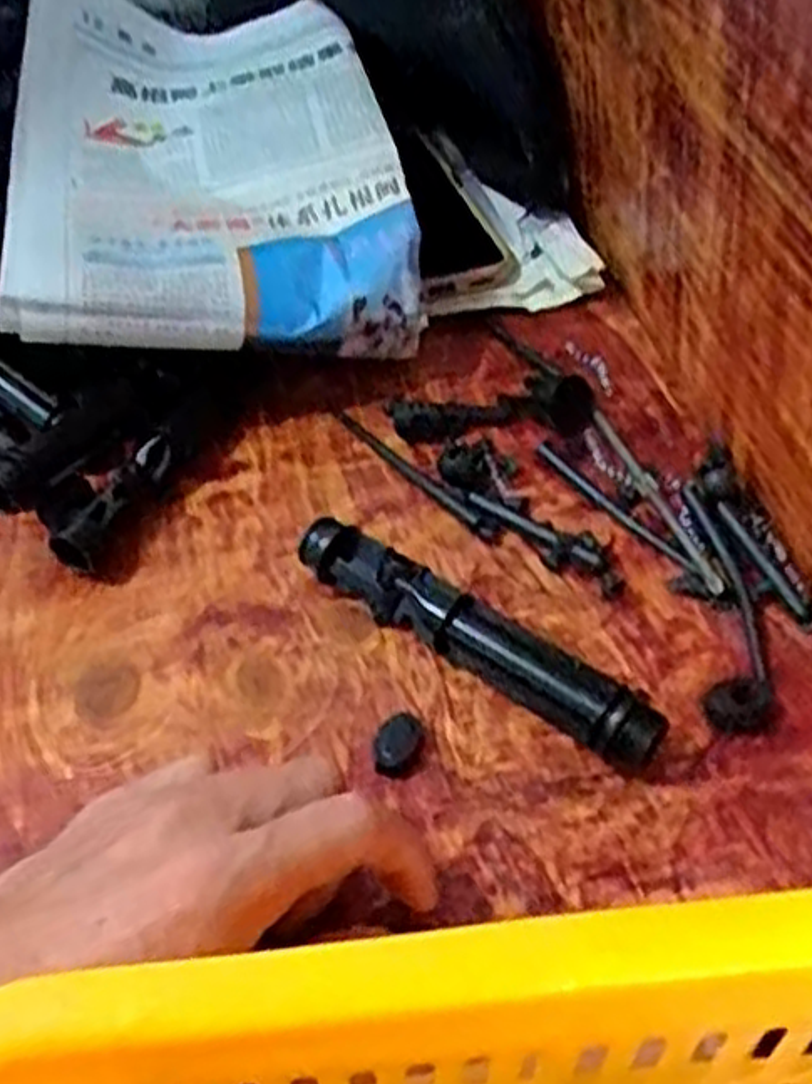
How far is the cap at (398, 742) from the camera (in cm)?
36.5
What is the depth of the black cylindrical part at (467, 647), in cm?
37.6
